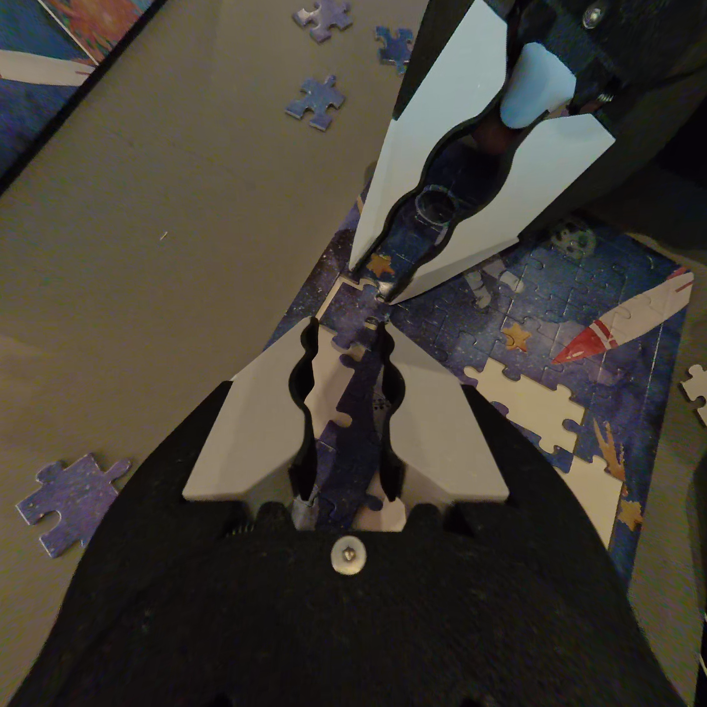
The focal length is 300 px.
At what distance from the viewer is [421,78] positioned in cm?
10.9

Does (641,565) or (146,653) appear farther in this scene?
(641,565)

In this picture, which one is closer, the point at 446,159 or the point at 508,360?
the point at 508,360

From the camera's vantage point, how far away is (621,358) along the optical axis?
175 mm

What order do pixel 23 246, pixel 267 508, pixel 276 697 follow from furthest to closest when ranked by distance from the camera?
pixel 23 246 → pixel 267 508 → pixel 276 697

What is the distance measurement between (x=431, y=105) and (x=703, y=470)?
9.39 inches

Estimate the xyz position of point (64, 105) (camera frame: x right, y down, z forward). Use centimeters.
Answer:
(-15.5, -13.3, 15.9)

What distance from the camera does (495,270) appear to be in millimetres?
176

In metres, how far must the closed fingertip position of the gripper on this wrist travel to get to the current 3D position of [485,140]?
0.12

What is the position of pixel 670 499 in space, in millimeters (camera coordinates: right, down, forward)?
(172, 79, 161)

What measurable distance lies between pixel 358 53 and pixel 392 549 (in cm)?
27.6

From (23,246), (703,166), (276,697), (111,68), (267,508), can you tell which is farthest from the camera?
(703,166)

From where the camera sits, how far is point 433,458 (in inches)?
2.81

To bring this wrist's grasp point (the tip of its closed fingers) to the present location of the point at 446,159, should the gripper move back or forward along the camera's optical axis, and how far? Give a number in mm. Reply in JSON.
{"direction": "forward", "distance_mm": 36}

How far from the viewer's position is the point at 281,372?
0.325ft

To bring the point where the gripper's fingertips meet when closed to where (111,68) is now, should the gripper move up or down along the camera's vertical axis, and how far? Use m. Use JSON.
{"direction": "up", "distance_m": 0.148}

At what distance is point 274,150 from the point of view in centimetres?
17.4

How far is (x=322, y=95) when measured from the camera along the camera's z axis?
18.5 centimetres

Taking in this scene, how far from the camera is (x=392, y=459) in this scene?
7.4 cm

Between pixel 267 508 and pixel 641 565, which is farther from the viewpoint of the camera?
pixel 641 565

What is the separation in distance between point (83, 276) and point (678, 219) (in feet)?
1.19

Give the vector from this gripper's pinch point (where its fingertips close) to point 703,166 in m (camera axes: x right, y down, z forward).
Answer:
(0.233, -0.110, 0.045)

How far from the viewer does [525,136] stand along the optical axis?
0.358 feet

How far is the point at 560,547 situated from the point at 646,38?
0.15m

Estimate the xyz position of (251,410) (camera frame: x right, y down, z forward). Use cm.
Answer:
(-2.9, 1.6, 8.5)

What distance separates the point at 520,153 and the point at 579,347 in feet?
0.38
